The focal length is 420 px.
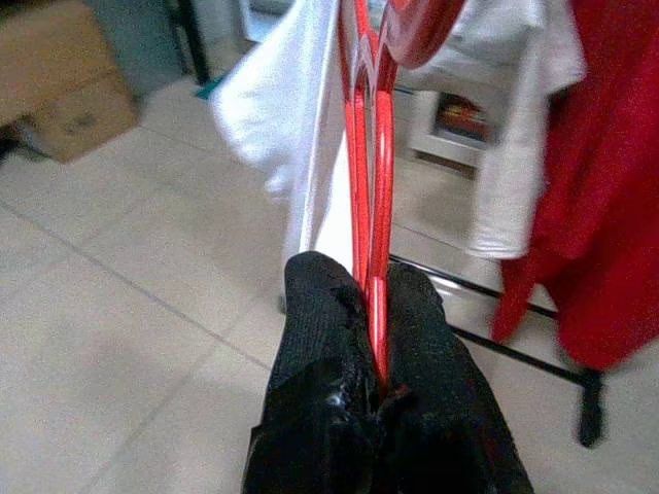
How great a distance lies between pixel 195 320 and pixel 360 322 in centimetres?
93.8

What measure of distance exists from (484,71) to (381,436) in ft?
1.629

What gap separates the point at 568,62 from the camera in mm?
493

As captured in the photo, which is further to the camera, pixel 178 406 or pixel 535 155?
pixel 178 406

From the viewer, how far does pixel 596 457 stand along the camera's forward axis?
29.78 inches

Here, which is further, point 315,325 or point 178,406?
point 178,406

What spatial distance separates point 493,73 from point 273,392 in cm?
49.4

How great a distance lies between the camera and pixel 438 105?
3.938 feet

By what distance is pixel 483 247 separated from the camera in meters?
0.560

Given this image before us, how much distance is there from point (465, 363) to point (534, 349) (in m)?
0.956

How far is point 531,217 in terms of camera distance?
535mm

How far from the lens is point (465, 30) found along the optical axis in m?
0.452

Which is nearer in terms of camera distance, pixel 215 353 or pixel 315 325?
pixel 315 325

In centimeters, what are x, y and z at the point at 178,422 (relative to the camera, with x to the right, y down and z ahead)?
(-29.0, 34.9, 79.3)

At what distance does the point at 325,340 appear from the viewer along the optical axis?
0.064 meters

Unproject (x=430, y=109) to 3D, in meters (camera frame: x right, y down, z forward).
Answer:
(0.295, -0.383, 1.199)

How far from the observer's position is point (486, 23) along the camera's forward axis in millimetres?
431

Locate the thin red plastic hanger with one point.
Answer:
(368, 186)
